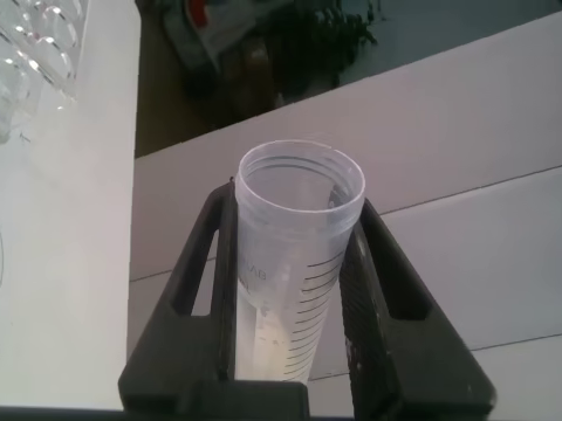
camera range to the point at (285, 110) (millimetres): 1203
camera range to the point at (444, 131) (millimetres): 1098
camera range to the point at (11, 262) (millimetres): 246
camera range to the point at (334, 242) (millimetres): 104
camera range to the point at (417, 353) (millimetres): 72
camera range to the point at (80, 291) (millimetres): 302
